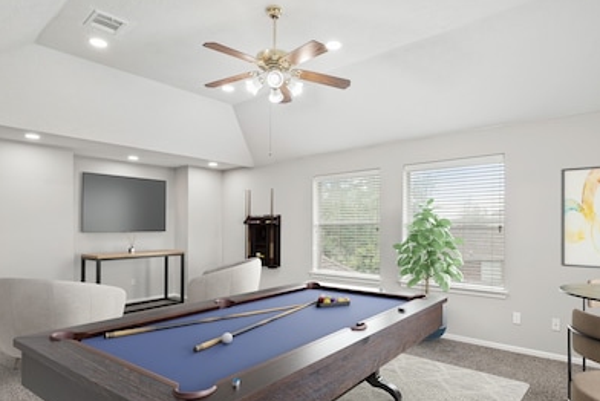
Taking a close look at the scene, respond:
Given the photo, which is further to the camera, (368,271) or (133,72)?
(368,271)

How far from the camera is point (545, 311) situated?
151 inches

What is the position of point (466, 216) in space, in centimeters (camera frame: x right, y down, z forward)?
(198, 20, 454)

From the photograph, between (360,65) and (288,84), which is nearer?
(288,84)

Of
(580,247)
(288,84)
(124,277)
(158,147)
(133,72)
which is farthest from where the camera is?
(124,277)

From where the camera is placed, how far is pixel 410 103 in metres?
4.43

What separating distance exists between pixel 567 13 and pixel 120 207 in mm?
6225

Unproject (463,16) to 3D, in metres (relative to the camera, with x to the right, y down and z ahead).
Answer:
(1.33, -1.48, 3.19)

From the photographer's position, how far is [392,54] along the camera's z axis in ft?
12.9

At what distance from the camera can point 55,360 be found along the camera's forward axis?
4.85ft

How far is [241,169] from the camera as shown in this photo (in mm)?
7122

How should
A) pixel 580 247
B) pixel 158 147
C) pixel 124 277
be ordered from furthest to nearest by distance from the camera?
pixel 124 277
pixel 158 147
pixel 580 247

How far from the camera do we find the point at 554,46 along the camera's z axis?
331cm

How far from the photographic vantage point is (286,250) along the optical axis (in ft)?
20.9

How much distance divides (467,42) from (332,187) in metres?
2.87

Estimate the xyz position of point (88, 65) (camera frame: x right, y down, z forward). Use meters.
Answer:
(-2.24, -1.42, 4.32)

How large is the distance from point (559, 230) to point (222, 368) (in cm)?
374

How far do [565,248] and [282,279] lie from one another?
13.3 ft

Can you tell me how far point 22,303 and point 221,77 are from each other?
3000 mm

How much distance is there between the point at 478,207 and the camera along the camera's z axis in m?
4.45

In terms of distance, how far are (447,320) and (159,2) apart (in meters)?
4.33

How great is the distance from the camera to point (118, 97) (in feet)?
15.4

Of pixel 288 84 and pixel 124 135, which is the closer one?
pixel 288 84
